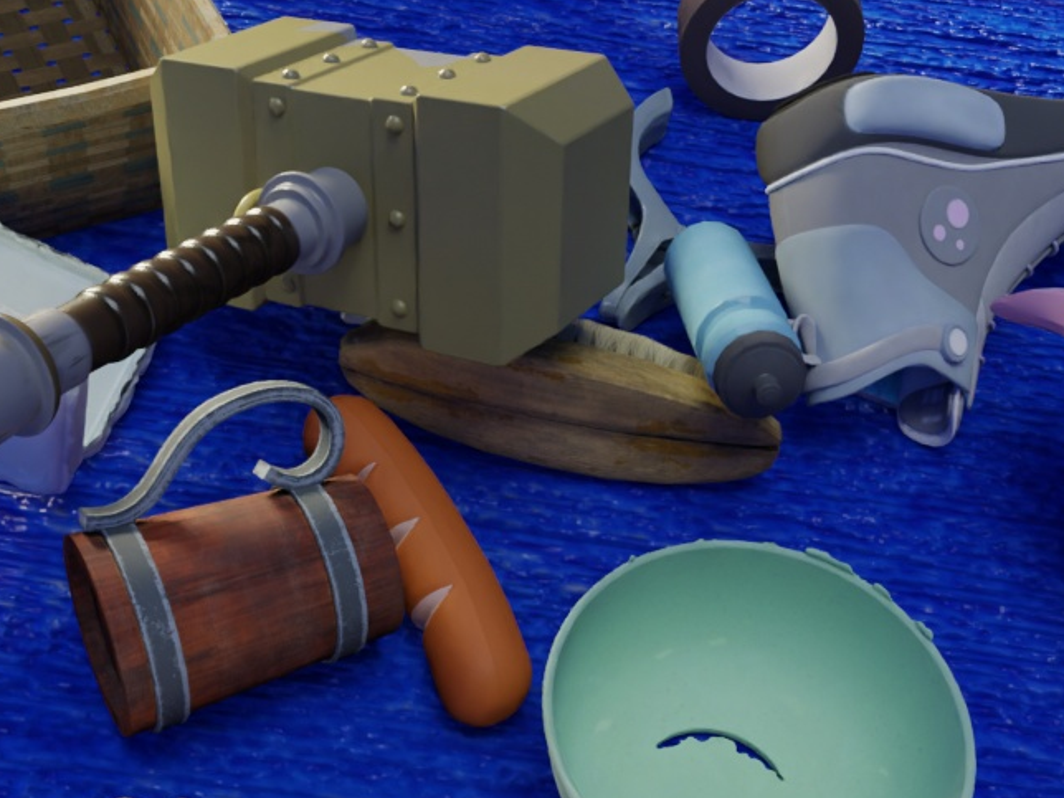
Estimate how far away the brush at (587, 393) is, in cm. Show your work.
Edge pixels: (339, 348), (780, 437)
True size across the view ≈ 19.6 cm
Apparent size = sqrt((780 - 339)^2 + (437 - 348)^2) = 450 px
Focal length ≈ 1520 px
Distance from the camera = focal length * true size / apparent size = 1520 * 19.6 / 450 = 66.2 cm
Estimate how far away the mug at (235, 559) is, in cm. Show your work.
Edge pixels: (74, 610), (370, 494)
True size across the view ≈ 12.0 cm
Apparent size = sqrt((370 - 74)^2 + (610 - 494)^2) = 318 px
Distance from the camera = focal length * true size / apparent size = 1520 * 12.0 / 318 = 57.4 cm
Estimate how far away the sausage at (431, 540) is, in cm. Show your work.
Edge pixels: (348, 394), (500, 724)
True size across the view ≈ 14.8 cm
Apparent size = sqrt((500 - 348)^2 + (724 - 394)^2) = 363 px
Distance from the camera = focal length * true size / apparent size = 1520 * 14.8 / 363 = 62.0 cm
